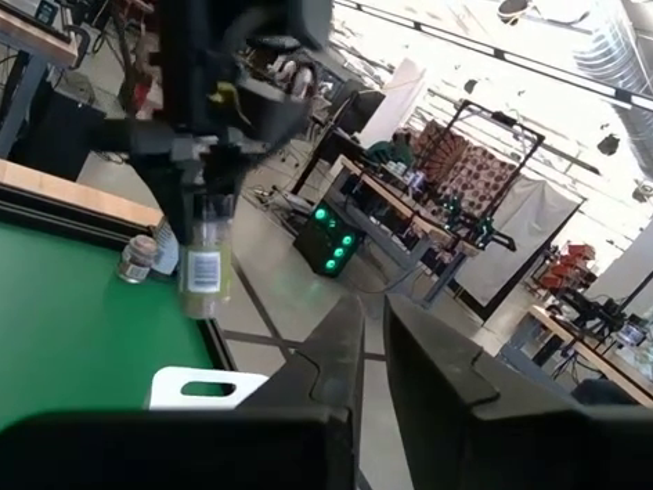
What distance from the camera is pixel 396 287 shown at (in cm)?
379.6

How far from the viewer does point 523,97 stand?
15.424 feet

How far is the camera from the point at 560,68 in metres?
4.20

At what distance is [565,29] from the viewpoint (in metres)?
3.80

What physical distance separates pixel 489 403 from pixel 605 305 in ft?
11.38

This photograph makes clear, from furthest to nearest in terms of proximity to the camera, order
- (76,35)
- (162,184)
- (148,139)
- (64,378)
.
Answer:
1. (76,35)
2. (64,378)
3. (162,184)
4. (148,139)

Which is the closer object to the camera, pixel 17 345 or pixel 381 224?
pixel 17 345

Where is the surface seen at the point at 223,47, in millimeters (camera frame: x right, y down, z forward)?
(-77, -146, 330)

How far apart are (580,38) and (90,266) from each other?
439.6 cm

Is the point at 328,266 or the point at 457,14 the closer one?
the point at 328,266

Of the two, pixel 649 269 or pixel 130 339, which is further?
pixel 649 269

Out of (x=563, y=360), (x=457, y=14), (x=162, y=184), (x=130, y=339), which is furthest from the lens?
(x=457, y=14)

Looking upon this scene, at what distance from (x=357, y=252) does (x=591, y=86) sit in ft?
8.60

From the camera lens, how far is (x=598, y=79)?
13.130 feet

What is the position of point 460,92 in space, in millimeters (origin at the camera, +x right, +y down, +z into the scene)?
(1446, -1660, 4858)

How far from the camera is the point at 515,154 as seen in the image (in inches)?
146.76

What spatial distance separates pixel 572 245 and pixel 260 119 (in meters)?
4.99

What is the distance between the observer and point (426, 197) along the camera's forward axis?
375.8 centimetres

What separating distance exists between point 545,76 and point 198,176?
4896 mm

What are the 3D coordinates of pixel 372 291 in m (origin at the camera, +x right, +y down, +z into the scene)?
(0.402, 0.404, 3.943)

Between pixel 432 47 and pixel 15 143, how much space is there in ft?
13.90

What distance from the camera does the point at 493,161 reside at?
3.70 m

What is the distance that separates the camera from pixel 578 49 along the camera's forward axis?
3875 mm
